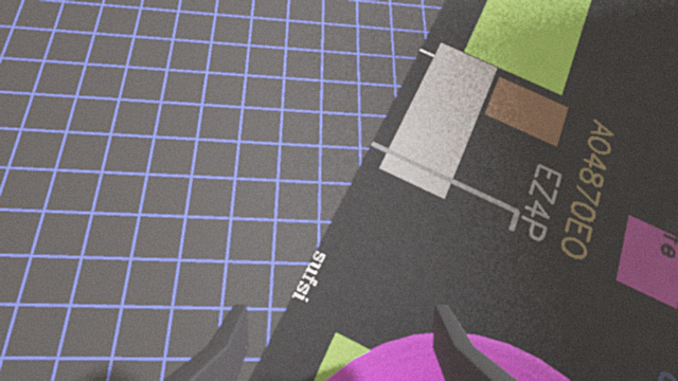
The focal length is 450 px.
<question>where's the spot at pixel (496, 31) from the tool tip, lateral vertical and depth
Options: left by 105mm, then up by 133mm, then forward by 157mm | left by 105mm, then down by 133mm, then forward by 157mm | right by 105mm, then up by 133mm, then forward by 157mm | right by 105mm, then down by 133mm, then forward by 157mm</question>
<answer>right by 105mm, then up by 133mm, then forward by 157mm</answer>
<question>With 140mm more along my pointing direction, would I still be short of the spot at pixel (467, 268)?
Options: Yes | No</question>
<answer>No</answer>
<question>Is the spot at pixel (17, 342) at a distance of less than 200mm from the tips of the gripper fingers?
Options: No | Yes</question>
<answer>Yes</answer>
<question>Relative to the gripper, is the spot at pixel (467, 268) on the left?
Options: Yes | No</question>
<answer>No</answer>
